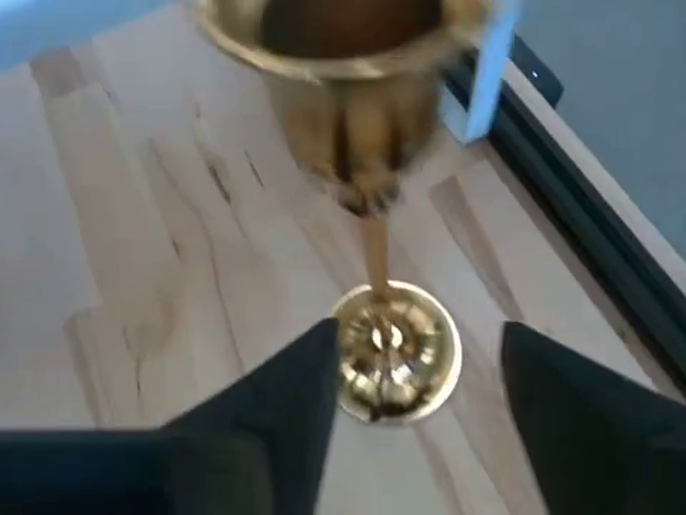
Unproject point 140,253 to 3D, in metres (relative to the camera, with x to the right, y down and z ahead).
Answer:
(-0.107, -0.002, 0.254)

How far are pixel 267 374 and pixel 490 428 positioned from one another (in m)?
0.159

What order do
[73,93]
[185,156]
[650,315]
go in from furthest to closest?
1. [73,93]
2. [185,156]
3. [650,315]

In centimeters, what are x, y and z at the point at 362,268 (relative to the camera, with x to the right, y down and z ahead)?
(1.0, 0.5, 23.7)

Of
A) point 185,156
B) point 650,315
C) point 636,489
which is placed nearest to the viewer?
point 636,489

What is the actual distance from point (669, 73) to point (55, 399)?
1502 mm

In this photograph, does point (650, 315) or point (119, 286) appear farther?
point (119, 286)

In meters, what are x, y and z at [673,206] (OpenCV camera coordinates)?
(0.794, -0.122, 1.052)

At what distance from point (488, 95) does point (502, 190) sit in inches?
1.98

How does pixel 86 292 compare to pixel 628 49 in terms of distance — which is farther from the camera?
pixel 628 49

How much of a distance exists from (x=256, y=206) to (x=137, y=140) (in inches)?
3.51

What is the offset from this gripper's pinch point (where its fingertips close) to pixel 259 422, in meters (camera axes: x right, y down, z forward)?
(-0.030, 0.003, -0.046)

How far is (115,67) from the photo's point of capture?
309mm

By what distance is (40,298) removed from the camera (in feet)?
0.825

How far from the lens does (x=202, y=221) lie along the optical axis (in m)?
0.257

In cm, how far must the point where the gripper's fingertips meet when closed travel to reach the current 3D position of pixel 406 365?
11.2

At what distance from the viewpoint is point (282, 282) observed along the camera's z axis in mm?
238

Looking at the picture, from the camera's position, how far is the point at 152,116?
11.37 inches

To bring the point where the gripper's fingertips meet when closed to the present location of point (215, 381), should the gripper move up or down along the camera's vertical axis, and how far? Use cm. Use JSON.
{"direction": "down", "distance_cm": 3.9}

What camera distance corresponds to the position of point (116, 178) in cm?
27.5

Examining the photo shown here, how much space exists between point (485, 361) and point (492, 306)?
2.7cm

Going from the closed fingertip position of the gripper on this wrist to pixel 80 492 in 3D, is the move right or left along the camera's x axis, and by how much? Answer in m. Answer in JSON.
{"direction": "left", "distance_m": 0.039}

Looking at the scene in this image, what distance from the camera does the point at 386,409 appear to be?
20.9 centimetres

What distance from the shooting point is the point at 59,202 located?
0.274m

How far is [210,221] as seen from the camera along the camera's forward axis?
256 millimetres

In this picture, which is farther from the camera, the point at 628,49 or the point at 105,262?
the point at 628,49

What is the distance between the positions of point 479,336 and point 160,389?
15.3 centimetres
